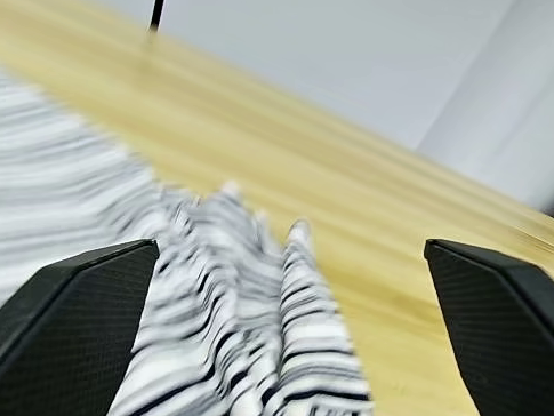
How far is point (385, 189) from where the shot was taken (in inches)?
18.61

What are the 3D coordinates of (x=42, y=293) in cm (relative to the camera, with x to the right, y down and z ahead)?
(-4.2, 1.5, 6.4)

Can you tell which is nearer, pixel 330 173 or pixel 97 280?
pixel 97 280

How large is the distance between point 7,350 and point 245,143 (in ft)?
1.199

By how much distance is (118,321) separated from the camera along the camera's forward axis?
8.3 centimetres

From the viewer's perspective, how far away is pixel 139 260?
0.093 metres

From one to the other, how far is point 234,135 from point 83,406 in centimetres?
36.5

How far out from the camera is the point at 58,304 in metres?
0.063

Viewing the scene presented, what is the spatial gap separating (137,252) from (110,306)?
0.017 metres

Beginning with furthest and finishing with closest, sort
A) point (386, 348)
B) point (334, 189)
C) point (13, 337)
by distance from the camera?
point (334, 189), point (386, 348), point (13, 337)

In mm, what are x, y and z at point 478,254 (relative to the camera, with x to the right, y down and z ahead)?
(46, 11, 77)

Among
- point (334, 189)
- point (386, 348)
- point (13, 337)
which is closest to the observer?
point (13, 337)

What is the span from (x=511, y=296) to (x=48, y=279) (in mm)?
87

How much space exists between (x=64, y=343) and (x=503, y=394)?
0.083 metres

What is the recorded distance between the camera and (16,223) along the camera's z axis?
0.201m

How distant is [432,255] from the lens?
0.319ft

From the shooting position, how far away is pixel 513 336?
61mm

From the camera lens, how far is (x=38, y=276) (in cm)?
7.0

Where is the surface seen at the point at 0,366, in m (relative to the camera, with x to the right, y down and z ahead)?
(-0.040, 0.023, 0.051)

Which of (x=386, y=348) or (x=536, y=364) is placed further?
(x=386, y=348)

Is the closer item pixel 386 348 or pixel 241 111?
pixel 386 348

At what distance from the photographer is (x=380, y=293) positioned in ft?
0.911

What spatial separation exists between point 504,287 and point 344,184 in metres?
0.364
